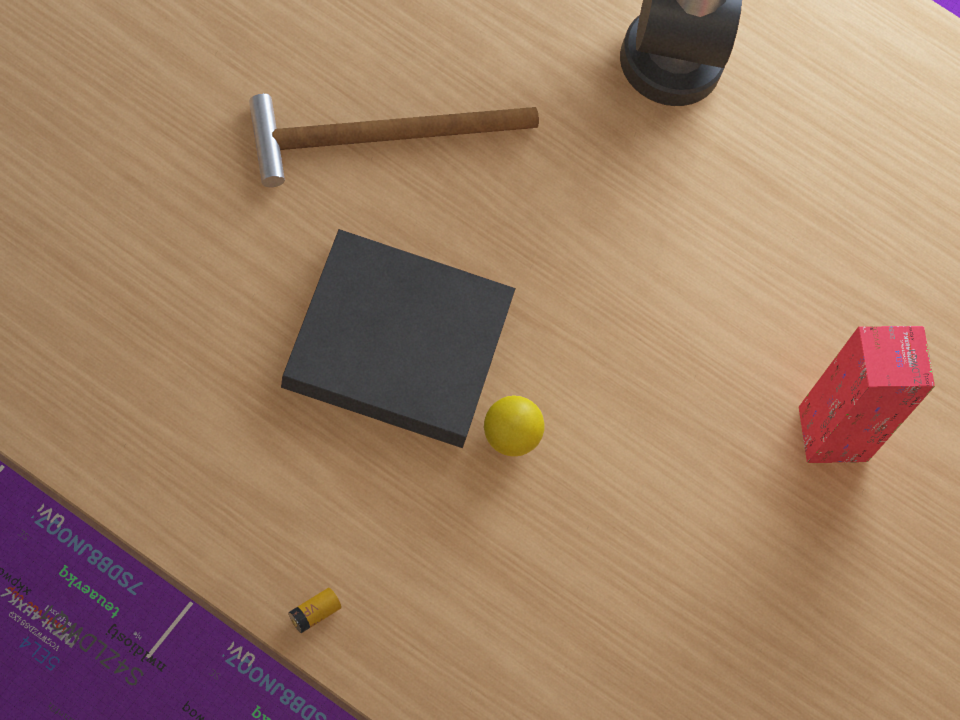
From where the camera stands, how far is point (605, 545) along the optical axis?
83.74 inches

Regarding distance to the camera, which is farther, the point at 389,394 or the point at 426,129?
the point at 426,129

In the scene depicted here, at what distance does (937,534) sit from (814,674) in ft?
0.75

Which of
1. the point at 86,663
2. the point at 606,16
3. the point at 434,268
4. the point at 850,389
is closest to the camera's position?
the point at 850,389

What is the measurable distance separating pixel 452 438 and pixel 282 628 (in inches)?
11.02

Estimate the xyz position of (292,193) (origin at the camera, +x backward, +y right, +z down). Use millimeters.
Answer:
(-2251, -217, -193)

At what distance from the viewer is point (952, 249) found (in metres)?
2.35

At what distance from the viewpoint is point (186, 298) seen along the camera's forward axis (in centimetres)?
217.7

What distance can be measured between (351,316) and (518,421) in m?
0.23

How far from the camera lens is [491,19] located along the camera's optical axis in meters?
2.39

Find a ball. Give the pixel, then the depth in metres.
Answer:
[514,426], 2.100 metres

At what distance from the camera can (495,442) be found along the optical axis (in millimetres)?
2114

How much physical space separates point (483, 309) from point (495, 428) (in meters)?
0.15

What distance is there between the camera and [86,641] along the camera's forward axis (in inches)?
106.54

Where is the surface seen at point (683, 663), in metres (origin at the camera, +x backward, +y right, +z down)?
(-2.084, 0.218, 0.325)

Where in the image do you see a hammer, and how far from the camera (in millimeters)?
(368,131), 2271 millimeters

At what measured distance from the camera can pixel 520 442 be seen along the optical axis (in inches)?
82.88

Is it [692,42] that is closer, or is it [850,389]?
[850,389]

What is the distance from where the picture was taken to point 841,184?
7.749 feet
